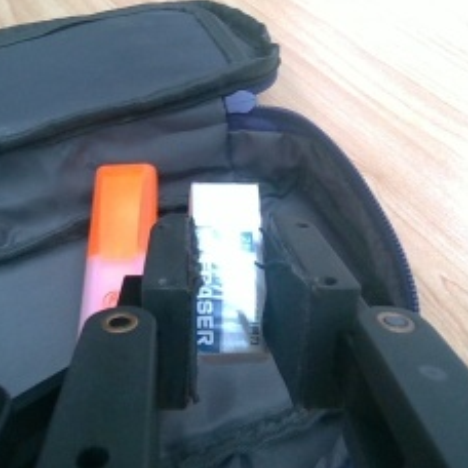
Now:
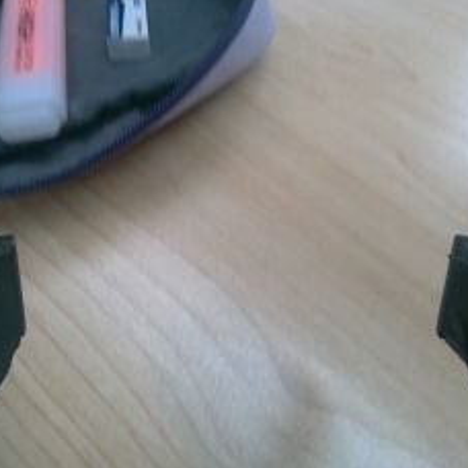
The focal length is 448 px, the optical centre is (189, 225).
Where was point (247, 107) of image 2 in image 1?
hidden
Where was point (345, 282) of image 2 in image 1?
out of view
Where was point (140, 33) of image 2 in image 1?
[247, 340]
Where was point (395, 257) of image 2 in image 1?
out of view
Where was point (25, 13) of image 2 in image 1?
hidden
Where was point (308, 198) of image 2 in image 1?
out of view
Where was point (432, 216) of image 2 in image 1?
out of view
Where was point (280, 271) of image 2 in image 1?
out of view
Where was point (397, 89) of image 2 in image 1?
out of view
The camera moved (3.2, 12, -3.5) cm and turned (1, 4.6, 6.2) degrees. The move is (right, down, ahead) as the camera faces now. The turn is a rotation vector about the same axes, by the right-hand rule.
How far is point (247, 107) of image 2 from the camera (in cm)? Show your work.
Same point in image 1: hidden, so can't triangulate
Estimated depth ≈ 19.5 cm
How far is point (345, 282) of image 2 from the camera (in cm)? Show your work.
Same point in image 1: out of view, so can't triangulate
Estimated depth ≈ 15.4 cm
